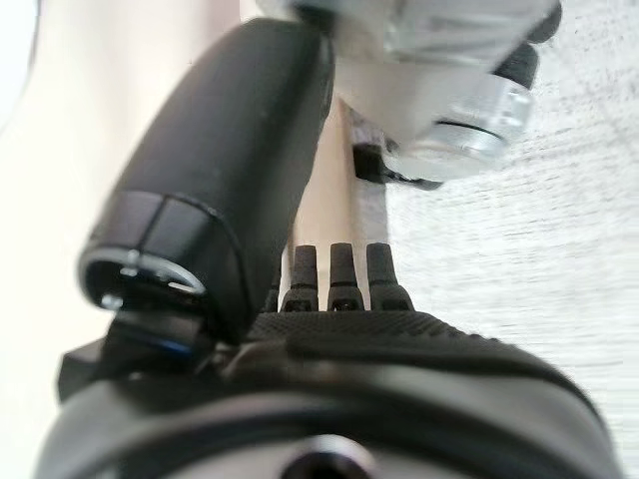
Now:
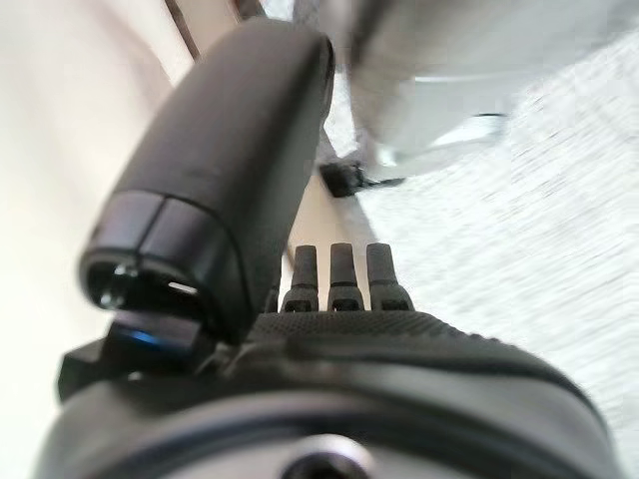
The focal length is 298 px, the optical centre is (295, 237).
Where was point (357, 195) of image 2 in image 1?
[386, 185]
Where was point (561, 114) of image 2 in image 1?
[626, 180]
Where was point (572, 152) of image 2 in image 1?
[619, 223]
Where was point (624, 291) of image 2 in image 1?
[605, 379]
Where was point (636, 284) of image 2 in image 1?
[621, 378]
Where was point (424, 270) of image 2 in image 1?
[418, 281]
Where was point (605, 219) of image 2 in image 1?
[621, 303]
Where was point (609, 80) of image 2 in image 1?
out of view
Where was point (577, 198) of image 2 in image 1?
[602, 271]
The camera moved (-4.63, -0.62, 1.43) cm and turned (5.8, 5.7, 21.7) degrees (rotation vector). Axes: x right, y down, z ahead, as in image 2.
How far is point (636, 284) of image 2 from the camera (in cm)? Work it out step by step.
Match in image 1: (621, 378)
Lens distortion: small
Corrected for the turn = (621, 378) rotated by (-5.8, -5.7, -21.7) degrees = (602, 280)
Parallax in x = 602 - 636 = -34 px
Pixels from centre = 602 - 295 = 307 px
Depth = (focal length * move right - pixels from centre * move ahead) / parallax = (298 * (-4.63) - 307 * 1.43) / (-34) = (-1379.74 - 439.01) / (-34) = -1818.75 / (-34) = 53.5 cm
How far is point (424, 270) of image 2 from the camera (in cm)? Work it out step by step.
Match in image 1: (418, 281)
Lens distortion: small
Corrected for the turn = (418, 281) rotated by (-5.8, -5.7, -21.7) degrees = (399, 267)
Parallax in x = 399 - 424 = -25 px
Pixels from centre = 399 - 295 = 104 px
Depth = (focal length * move right - pixels from centre * move ahead) / parallax = (298 * (-4.63) - 104 * 1.43) / (-25) = (-1379.74 - 148.72) / (-25) = -1528.46 / (-25) = 61.1 cm
